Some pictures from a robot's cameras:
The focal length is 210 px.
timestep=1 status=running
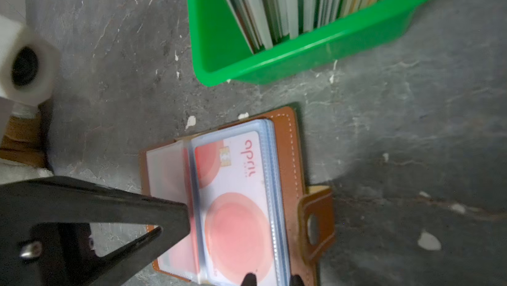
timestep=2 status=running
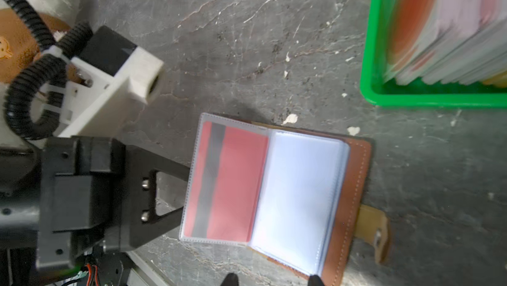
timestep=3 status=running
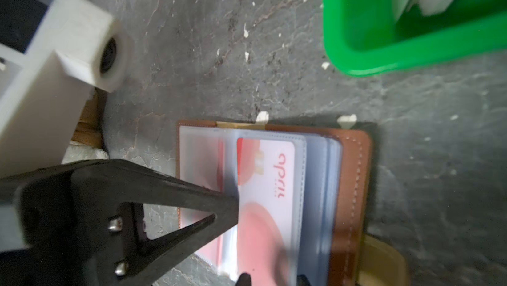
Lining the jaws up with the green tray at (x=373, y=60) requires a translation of 2.4 cm right and 8.6 cm up.
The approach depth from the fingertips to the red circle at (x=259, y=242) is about 2.0 cm.
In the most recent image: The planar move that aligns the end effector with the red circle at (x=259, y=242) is 0.6 cm left and 0.3 cm up.
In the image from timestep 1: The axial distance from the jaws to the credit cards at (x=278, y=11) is 4.6 cm.
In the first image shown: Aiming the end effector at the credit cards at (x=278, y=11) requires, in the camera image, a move up.
